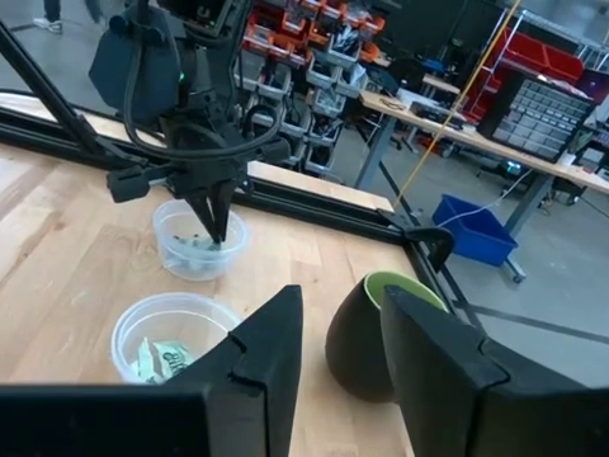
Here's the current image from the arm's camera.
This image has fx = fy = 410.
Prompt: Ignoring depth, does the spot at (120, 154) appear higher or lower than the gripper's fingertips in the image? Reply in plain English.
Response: In the image, the spot at (120, 154) appears higher than the gripper's fingertips.

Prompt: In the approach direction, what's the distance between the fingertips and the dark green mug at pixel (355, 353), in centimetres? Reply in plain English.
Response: Depth-wise, along the approach, the dark green mug at pixel (355, 353) lies in front of the fingers by 20.4 cm.

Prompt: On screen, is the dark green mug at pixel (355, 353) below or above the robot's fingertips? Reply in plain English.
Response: In the camera image, the dark green mug at pixel (355, 353) is below the robot's fingertips.

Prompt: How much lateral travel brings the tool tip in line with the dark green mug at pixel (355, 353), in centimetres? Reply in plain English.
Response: To line the gripper up with the dark green mug at pixel (355, 353), it needs to move 3.7 cm right.

